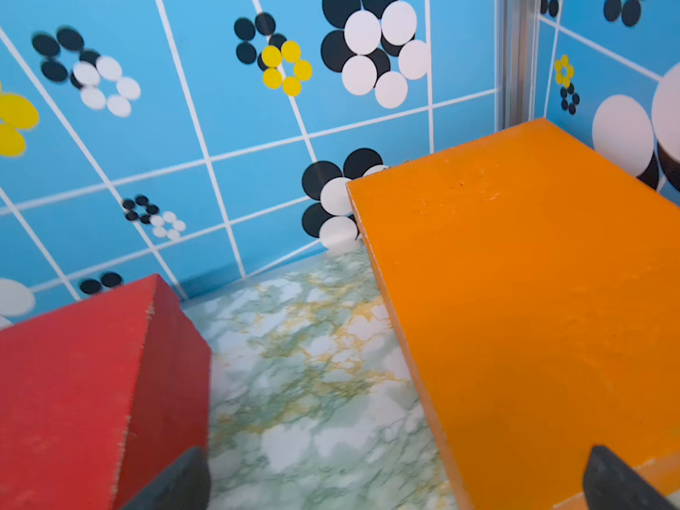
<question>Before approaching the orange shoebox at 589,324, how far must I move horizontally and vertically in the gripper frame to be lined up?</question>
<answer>Right 5.2 inches, down 2.7 inches</answer>
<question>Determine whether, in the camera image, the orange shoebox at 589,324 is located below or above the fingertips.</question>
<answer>Above</answer>
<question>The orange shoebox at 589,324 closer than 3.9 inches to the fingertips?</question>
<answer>No</answer>
